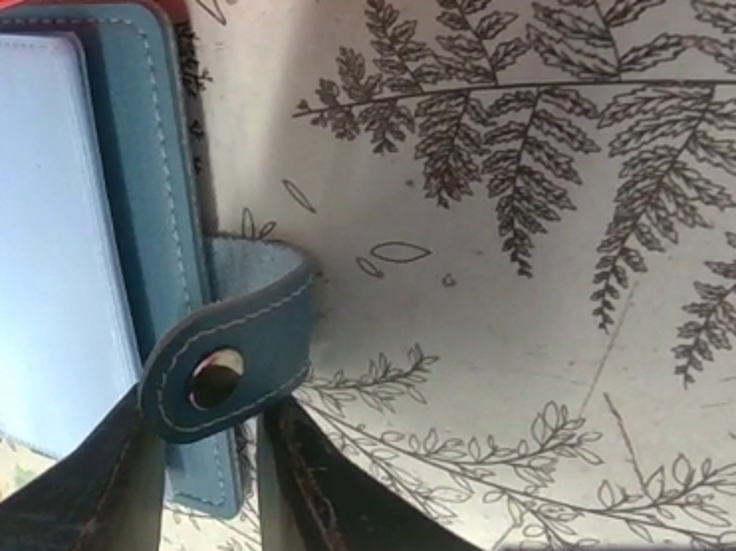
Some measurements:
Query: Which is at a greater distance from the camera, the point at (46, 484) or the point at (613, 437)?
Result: The point at (613, 437).
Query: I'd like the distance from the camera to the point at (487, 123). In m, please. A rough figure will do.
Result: Around 0.12 m.
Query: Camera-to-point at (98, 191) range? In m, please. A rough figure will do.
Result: Around 0.14 m.
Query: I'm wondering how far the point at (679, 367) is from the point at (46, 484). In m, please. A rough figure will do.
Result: Around 0.09 m.
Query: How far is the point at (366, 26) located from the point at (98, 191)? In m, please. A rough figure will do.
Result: Around 0.05 m.
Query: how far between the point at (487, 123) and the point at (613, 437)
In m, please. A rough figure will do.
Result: Around 0.05 m.
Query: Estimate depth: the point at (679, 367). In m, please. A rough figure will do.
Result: Around 0.12 m.
